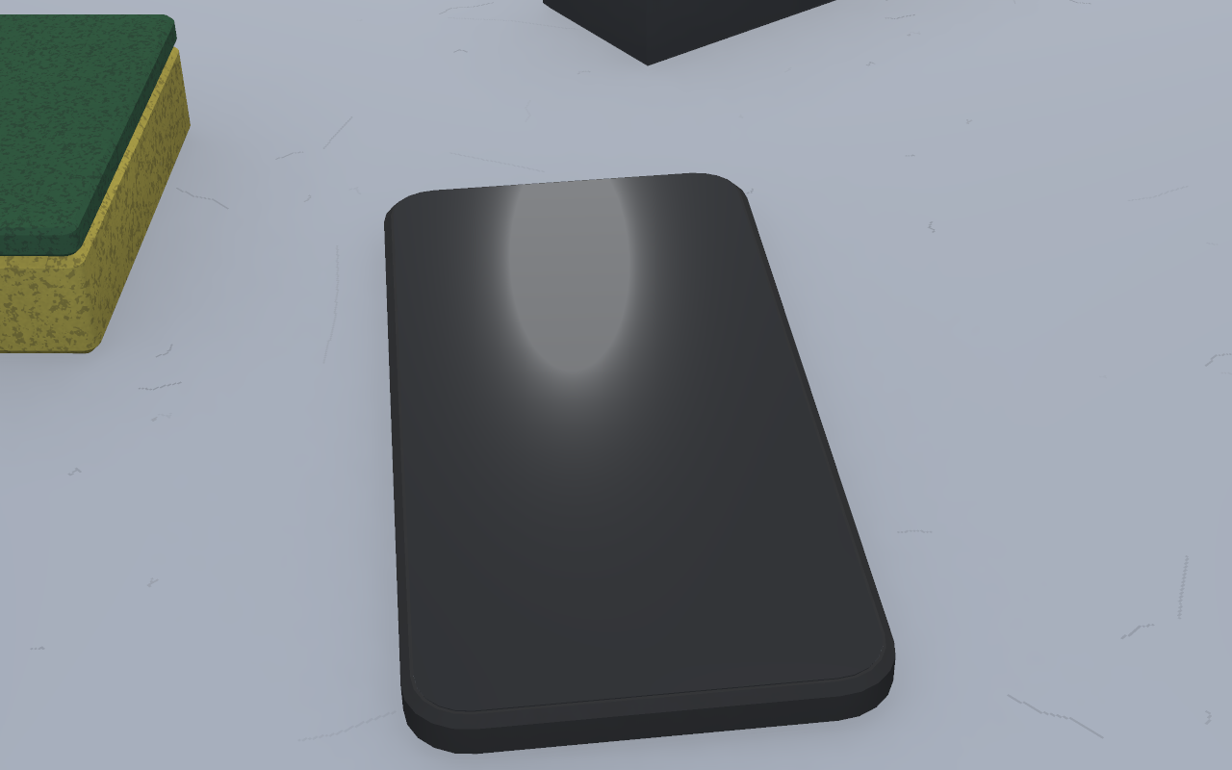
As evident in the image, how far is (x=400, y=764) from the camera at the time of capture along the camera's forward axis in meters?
0.284

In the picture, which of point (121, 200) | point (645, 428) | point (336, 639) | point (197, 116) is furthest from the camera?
point (197, 116)

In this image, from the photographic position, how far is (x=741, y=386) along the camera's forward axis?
0.344 metres

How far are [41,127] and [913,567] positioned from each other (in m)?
0.189

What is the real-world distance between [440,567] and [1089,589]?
0.103 metres

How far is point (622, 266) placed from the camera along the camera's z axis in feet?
1.235

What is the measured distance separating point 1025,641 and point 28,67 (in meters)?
0.233

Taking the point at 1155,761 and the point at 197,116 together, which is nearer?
the point at 1155,761

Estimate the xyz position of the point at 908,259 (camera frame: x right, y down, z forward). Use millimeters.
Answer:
(58, -25, 393)

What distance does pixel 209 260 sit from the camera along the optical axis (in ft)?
1.297

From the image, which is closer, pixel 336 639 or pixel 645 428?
pixel 336 639

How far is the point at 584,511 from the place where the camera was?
1.040 ft

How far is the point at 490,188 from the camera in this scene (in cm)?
40.1

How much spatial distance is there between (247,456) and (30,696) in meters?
0.063

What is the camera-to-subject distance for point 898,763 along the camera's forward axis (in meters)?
0.283

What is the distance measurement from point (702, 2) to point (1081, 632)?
209 millimetres

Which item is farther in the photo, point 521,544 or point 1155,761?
point 521,544

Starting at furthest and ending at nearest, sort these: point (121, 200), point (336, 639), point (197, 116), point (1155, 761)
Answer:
point (197, 116), point (121, 200), point (336, 639), point (1155, 761)

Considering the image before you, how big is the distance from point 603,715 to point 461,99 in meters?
0.205

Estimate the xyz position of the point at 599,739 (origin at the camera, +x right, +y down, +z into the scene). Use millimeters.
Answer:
(-2, 51, 285)

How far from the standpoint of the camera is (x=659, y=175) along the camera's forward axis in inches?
15.92

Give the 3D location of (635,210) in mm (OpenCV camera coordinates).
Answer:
(4, -35, 393)

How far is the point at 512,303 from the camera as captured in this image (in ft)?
1.202
